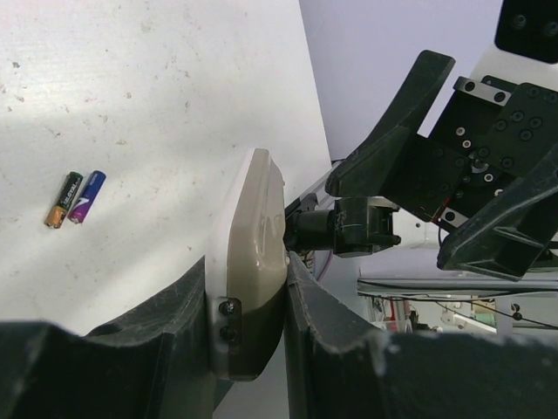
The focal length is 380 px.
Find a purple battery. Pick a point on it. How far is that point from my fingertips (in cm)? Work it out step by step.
Where the fingertips would meet: at (253, 257), depth ≈ 14.9 cm
Purple battery: at (79, 209), depth ≈ 27.5 cm
Ahead = object depth - fingertip depth = 27.5 - 14.9 = 12.6 cm
Right of the fingertips ≈ -13.1 cm
Down from the fingertips ≈ -2.0 cm
Total distance = √(ahead² + right² + down²) = √(12.6² + (-13.1)² + (-2.0)²) = 18.3 cm
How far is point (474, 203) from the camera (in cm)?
24.7
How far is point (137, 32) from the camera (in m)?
0.345
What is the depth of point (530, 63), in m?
0.228
